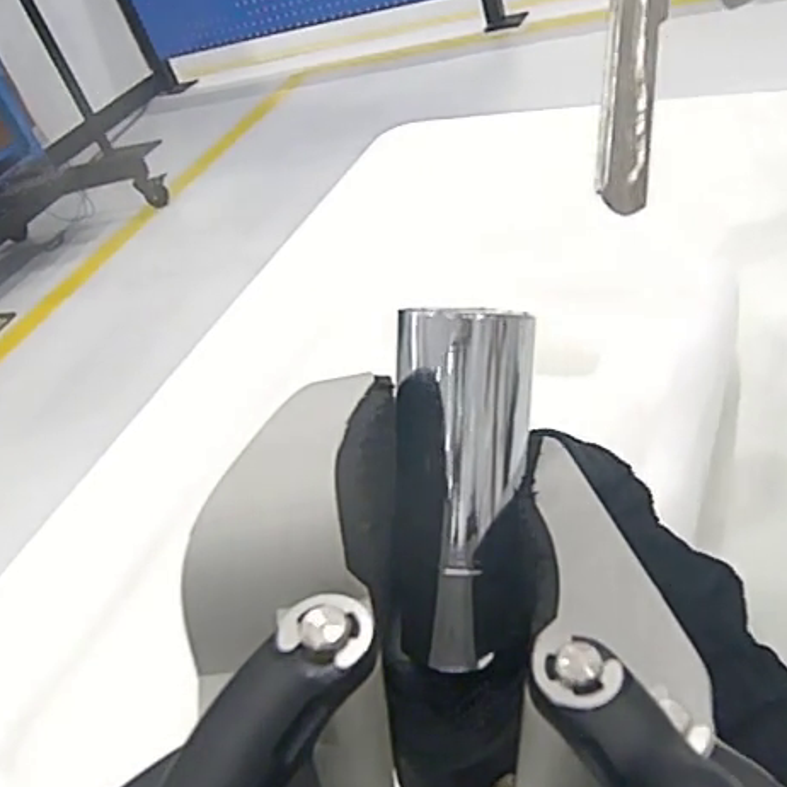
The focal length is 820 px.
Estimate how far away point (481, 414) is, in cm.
10.4
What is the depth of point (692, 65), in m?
2.245
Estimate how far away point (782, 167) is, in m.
0.492
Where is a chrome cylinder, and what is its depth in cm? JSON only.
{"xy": [465, 370], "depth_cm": 10.5}
